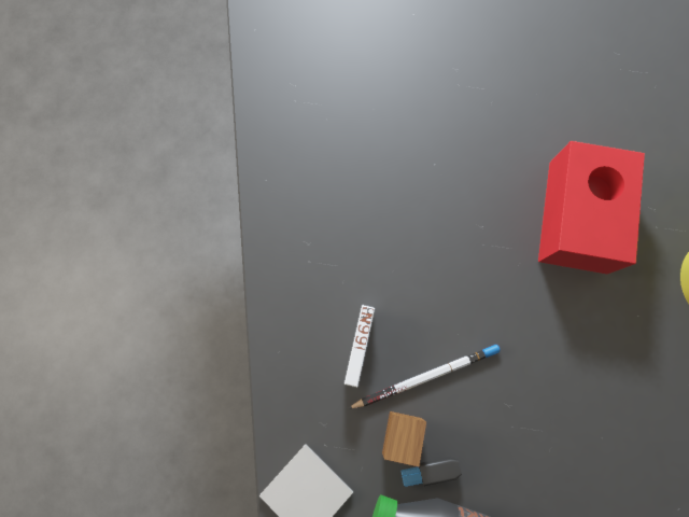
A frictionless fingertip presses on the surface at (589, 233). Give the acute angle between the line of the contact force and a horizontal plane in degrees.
90 deg
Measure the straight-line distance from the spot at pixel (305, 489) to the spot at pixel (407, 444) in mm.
94 millimetres
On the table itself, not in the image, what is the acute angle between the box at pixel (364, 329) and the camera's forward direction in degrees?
16 deg
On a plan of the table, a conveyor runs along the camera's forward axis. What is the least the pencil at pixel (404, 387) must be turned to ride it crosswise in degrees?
21 deg
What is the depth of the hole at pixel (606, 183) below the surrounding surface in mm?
24 millimetres
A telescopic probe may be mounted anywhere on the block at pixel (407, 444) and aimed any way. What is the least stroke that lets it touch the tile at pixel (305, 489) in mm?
39 millimetres
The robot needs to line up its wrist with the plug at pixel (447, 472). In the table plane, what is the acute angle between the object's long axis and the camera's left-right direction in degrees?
11 deg
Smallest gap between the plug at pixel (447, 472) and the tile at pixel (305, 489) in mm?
42 millimetres
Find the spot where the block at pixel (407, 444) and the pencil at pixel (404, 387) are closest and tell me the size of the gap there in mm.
11 millimetres
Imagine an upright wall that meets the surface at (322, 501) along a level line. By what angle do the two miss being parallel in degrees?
90 deg
